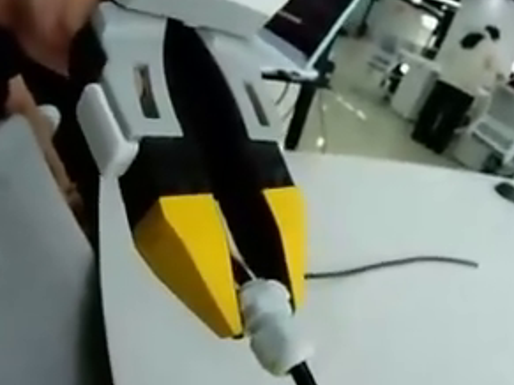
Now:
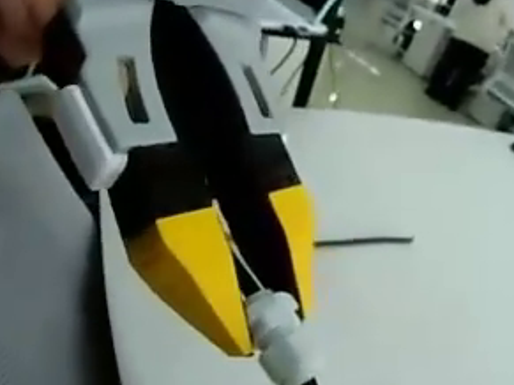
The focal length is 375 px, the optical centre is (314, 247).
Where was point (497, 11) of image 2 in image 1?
[483, 54]
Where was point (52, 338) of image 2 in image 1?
[51, 360]
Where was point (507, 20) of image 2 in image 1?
[493, 63]
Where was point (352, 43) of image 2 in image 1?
[340, 87]
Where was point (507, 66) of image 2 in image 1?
[492, 108]
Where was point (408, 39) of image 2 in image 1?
[395, 83]
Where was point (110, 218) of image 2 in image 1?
[108, 249]
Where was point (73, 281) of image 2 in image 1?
[72, 307]
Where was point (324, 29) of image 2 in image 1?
[314, 73]
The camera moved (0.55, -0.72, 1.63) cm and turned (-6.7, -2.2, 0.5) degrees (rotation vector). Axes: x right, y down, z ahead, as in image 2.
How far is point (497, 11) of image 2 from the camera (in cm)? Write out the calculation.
In image 1: (483, 54)
Lens distortion: too large to triangulate
Estimated depth ≈ 258.6 cm
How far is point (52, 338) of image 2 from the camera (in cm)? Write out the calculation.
In image 1: (51, 360)
Lens distortion: too large to triangulate
Estimated depth ≈ 22.1 cm
